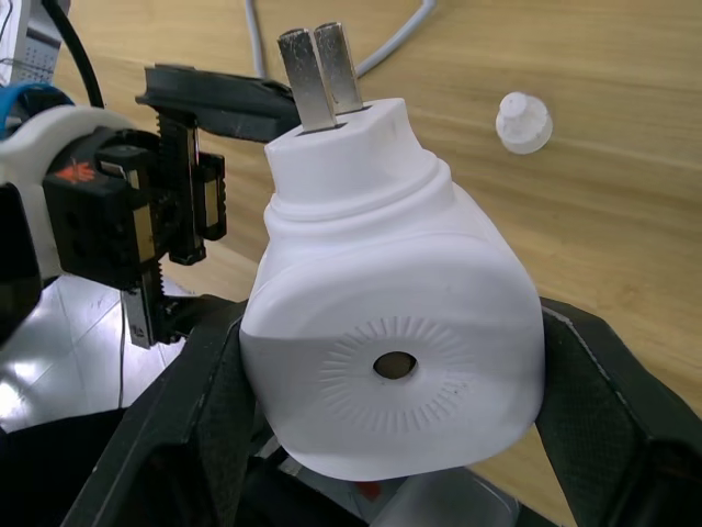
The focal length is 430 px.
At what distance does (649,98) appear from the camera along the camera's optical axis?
203mm

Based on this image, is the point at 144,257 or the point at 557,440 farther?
the point at 144,257

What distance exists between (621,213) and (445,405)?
0.178 metres

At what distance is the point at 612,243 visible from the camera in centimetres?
21.1

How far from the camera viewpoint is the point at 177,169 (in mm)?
152

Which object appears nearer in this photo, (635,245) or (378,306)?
(378,306)

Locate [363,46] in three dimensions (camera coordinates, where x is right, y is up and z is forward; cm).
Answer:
(1.0, 15.4, 29.8)

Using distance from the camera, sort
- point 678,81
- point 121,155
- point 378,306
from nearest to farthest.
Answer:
1. point 378,306
2. point 121,155
3. point 678,81

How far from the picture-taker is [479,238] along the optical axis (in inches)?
2.85

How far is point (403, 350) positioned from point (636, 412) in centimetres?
3.6

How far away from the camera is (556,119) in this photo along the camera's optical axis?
228mm

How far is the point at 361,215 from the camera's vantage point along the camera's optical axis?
0.234 feet

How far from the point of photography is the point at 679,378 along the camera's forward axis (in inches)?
7.63

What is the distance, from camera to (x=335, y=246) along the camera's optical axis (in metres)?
0.073

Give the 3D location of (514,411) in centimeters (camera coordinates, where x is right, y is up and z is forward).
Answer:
(3.3, -2.8, 8.4)

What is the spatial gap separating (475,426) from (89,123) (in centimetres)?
15.1

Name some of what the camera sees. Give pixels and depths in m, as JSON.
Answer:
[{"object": "white cap", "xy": [523, 122], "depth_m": 0.219}]

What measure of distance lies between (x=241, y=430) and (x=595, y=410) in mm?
59
